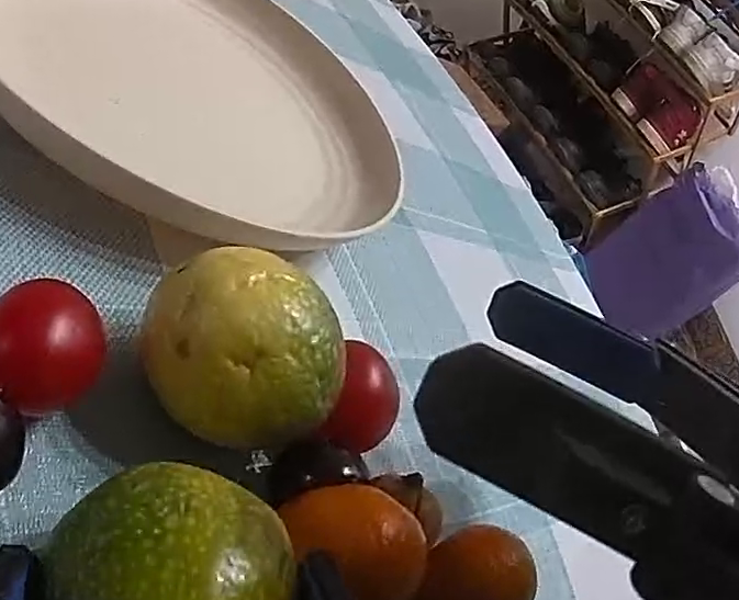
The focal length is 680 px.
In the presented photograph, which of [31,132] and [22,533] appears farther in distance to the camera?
[31,132]

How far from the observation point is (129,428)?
0.566 ft

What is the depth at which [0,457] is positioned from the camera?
0.123 m

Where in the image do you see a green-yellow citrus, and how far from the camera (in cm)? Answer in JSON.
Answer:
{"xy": [169, 587], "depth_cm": 9.4}

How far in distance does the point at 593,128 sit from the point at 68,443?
2021mm

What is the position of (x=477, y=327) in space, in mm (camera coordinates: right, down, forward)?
(56, 13, 348)

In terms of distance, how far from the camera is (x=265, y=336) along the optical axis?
0.524 feet

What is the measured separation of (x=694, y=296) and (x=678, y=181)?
0.297 m

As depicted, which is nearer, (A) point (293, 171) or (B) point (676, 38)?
(A) point (293, 171)

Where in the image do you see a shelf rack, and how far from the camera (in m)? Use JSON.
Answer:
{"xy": [647, 55], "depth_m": 1.746}

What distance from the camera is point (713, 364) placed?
5.832 ft

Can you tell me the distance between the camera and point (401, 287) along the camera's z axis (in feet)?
1.036

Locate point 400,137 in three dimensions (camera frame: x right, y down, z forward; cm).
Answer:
(2.3, -10.4, 42.8)

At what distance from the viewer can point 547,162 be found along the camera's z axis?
1.948 metres

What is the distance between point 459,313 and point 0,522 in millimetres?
250

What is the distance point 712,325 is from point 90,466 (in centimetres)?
194.8

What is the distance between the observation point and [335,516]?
0.507 feet

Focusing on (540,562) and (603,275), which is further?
(603,275)

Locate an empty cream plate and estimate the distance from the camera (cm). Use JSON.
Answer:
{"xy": [164, 77], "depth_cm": 28.2}

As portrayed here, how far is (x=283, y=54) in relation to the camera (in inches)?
13.91
